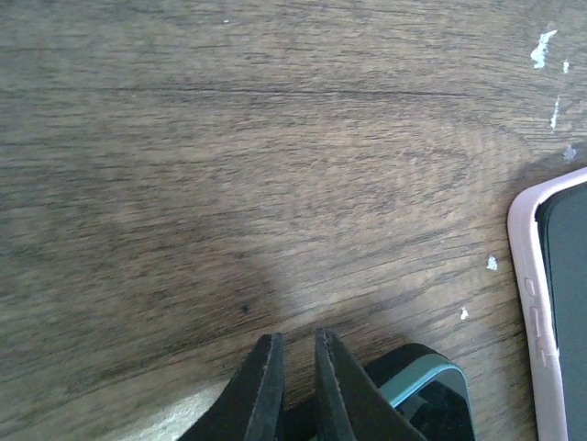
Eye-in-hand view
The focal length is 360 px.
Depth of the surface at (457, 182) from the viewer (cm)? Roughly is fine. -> ~13 cm
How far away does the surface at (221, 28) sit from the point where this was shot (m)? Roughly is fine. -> ~0.09 m
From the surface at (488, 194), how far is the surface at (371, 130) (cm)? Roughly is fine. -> ~6 cm
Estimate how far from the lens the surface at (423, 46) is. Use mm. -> ~119 mm
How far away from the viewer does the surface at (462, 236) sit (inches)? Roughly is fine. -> ~5 in
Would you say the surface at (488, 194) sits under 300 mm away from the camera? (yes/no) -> Yes
